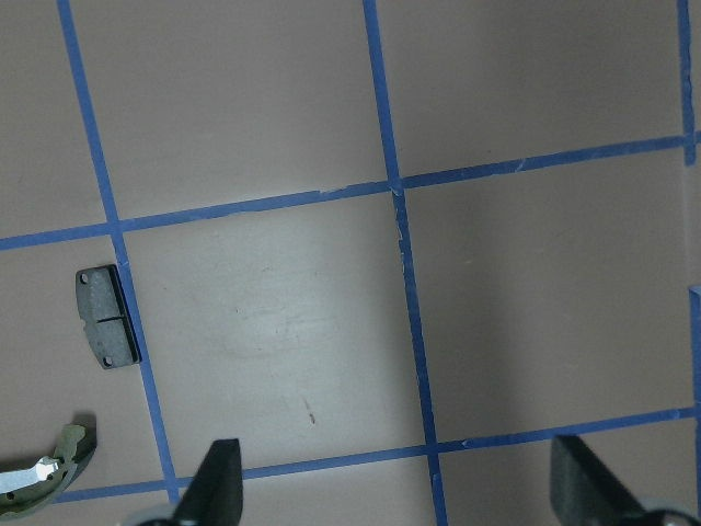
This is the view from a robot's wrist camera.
From where the picture was taken, the spot at pixel (265, 429) is about 46 centimetres away.
Seen from the camera, the spot at pixel (342, 427) lies at a depth of 46 centimetres.
Taking depth into account, the spot at pixel (294, 208) and the spot at pixel (126, 358) are 20 centimetres apart.
The spot at pixel (549, 313) appears at a camera distance of 44 centimetres.
Looking through the camera, the spot at pixel (126, 358) is about 44 centimetres away.
The spot at pixel (238, 416) is at a depth of 46 centimetres.
